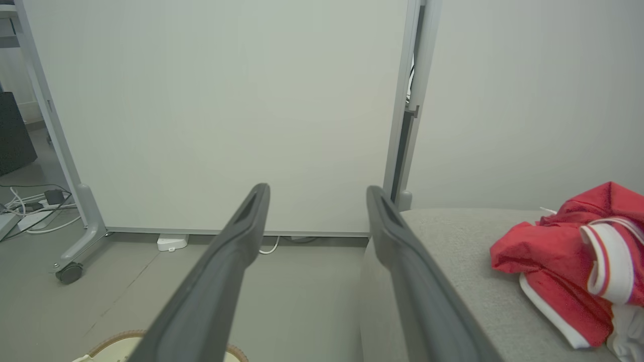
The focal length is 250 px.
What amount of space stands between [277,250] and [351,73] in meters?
0.618

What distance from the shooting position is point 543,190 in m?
0.760

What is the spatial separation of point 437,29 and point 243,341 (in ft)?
2.895

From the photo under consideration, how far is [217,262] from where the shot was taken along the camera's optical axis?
2.72 inches

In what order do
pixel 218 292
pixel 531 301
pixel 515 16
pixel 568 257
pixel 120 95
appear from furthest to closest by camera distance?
1. pixel 120 95
2. pixel 515 16
3. pixel 531 301
4. pixel 568 257
5. pixel 218 292

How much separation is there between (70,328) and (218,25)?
84.0cm

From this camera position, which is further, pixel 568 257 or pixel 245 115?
pixel 245 115

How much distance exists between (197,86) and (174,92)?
0.068 m

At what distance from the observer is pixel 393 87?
0.642 meters

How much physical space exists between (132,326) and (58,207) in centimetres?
84.9

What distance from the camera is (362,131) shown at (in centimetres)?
69.2

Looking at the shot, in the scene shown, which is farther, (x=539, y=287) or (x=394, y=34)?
(x=394, y=34)

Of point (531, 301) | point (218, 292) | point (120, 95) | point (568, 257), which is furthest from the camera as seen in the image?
point (120, 95)

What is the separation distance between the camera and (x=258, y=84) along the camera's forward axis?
0.641 metres

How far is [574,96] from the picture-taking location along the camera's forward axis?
634mm

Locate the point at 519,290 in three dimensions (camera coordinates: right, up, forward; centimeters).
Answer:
(22.9, -12.9, 27.1)

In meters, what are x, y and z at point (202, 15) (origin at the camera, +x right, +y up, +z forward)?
(-0.281, 0.389, 0.576)

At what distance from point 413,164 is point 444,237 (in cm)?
38.8

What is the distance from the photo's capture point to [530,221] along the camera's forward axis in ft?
1.336

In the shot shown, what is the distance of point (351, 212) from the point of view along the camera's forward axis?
0.803 metres

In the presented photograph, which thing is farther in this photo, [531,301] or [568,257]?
[531,301]

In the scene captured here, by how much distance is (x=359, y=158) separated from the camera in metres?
0.724

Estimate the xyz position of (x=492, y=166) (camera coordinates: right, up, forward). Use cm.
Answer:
(51.9, 3.6, 72.9)
